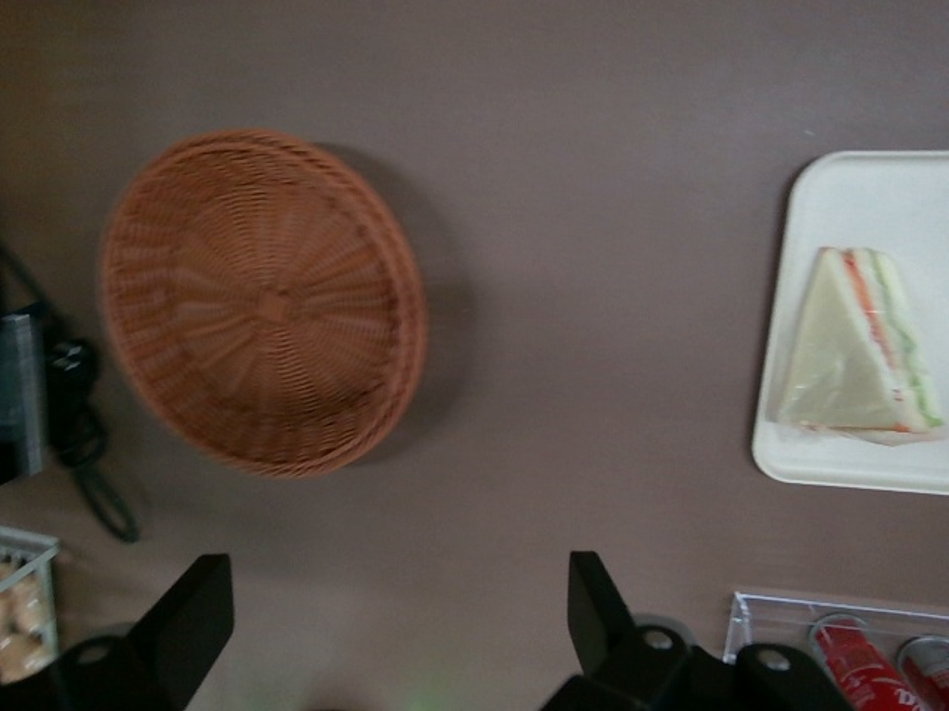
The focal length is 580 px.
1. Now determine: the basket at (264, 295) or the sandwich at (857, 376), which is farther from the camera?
the basket
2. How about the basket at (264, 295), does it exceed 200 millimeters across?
yes
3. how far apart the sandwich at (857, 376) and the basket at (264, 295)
roughly 47.7 centimeters
